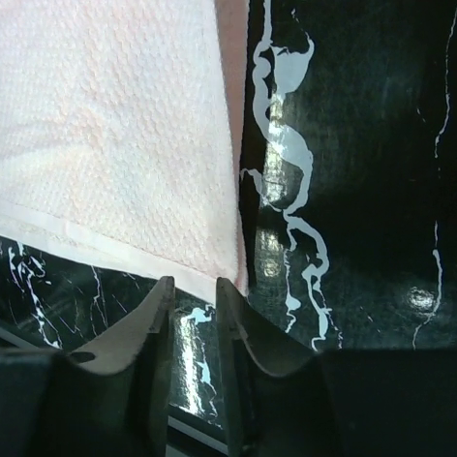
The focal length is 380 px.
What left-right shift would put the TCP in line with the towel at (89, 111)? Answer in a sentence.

The side-to-side move that centers the gripper on the towel at (89, 111) is 5.4 centimeters to the left.

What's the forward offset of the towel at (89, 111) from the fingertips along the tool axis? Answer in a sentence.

The approach-axis offset between the TCP and the towel at (89, 111) is 9.2 centimeters.

